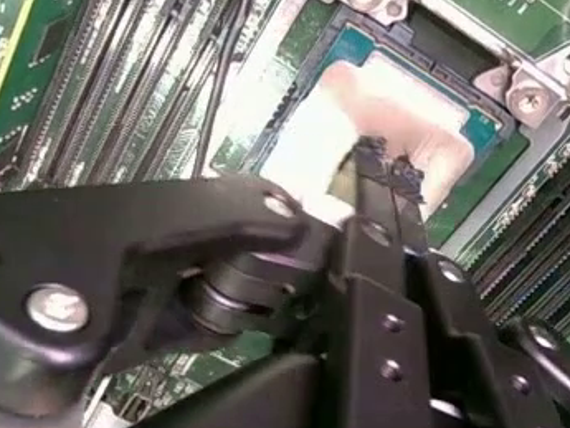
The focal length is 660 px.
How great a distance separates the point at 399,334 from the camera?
8.9 centimetres

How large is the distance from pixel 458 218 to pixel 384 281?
0.250 feet

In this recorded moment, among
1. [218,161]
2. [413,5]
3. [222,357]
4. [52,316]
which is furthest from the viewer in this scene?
[222,357]

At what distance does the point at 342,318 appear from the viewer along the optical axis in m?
0.09

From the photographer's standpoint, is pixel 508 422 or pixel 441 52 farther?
pixel 441 52

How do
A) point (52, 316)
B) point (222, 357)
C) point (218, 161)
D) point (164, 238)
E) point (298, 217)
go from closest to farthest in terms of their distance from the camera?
point (52, 316)
point (164, 238)
point (298, 217)
point (218, 161)
point (222, 357)

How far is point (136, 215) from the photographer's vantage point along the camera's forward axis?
0.305 feet

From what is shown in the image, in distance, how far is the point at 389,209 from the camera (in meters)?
0.14

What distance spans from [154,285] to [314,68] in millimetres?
77

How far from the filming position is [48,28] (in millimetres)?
143

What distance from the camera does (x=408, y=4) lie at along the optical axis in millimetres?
148

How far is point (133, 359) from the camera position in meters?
0.10

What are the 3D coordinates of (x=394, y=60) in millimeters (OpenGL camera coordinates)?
(25, 35, -152)

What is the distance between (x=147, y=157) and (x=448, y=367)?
0.341 ft

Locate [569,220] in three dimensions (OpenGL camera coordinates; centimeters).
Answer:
(7.5, -0.2, -17.0)

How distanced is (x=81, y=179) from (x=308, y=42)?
0.07 m

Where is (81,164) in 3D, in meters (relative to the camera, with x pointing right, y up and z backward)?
(-0.053, 0.013, -0.176)

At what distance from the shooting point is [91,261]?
3.15 inches

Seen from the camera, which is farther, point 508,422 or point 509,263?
point 509,263

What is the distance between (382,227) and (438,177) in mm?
43

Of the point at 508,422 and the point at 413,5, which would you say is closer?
the point at 508,422

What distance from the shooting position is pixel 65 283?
7.5 cm
